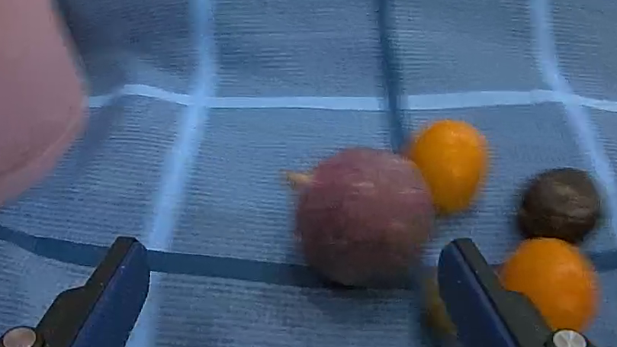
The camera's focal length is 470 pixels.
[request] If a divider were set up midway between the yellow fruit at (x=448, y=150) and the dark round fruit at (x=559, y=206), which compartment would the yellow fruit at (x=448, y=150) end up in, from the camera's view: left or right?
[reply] left
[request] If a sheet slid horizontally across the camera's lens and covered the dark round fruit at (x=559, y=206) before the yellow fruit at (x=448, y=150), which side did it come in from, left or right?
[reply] right
